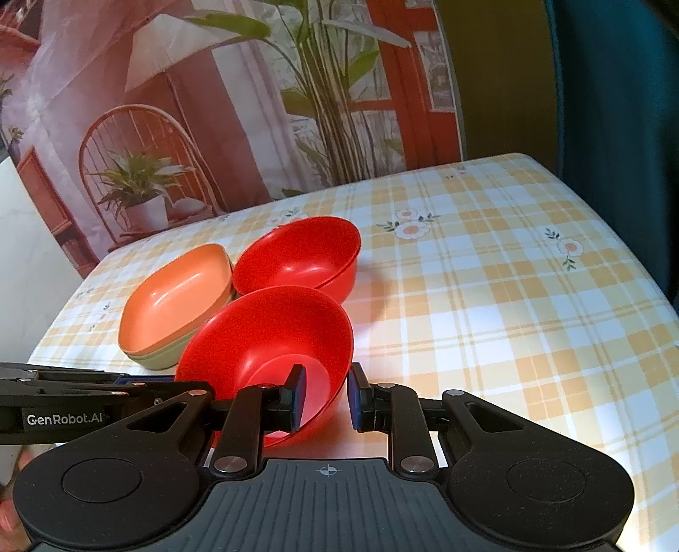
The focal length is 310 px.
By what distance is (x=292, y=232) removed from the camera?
0.320 metres

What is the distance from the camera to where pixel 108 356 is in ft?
1.125

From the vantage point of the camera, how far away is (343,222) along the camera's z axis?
0.958 ft

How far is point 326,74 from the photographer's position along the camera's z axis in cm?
44.2

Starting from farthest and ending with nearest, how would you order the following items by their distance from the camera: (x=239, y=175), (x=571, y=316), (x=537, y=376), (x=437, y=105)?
(x=239, y=175) > (x=437, y=105) > (x=571, y=316) > (x=537, y=376)

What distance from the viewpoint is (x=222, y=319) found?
0.683ft

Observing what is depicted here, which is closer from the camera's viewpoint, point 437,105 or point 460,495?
point 460,495

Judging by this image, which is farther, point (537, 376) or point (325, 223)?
point (325, 223)

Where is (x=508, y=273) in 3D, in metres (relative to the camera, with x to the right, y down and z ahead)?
(0.166, -0.021, 0.251)

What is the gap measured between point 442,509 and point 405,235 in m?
0.325

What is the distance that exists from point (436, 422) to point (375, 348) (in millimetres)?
159

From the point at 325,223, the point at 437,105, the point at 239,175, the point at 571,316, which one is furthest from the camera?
the point at 239,175

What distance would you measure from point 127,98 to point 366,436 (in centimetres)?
74.6

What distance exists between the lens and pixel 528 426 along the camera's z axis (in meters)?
0.062

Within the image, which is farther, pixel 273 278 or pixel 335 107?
pixel 335 107

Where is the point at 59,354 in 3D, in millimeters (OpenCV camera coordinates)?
(-454, 100, 400)

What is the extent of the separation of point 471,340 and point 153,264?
0.507 m

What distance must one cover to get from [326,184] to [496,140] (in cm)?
34.4

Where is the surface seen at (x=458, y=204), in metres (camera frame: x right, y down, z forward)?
(0.169, -0.116, 0.361)

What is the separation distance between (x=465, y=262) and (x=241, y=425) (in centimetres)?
26.7

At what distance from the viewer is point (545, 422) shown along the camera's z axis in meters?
0.151

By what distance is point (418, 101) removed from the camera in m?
0.449

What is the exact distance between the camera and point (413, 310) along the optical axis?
0.257 meters
